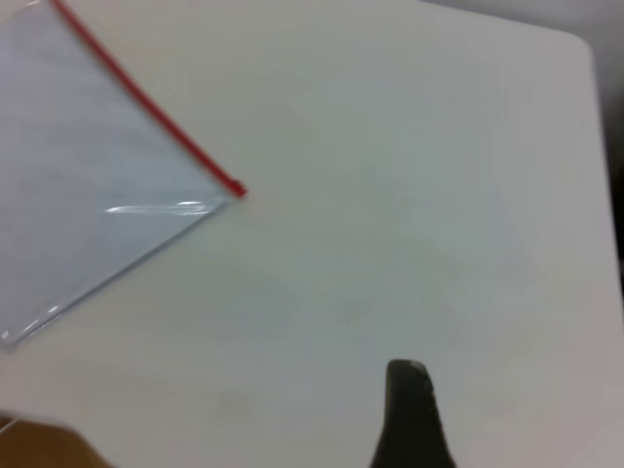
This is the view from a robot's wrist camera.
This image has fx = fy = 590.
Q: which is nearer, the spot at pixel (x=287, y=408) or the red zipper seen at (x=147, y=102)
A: the spot at pixel (x=287, y=408)
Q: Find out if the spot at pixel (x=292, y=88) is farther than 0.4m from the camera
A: yes
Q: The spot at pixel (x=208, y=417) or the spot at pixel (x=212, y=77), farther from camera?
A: the spot at pixel (x=212, y=77)
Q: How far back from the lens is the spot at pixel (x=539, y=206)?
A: 0.594m
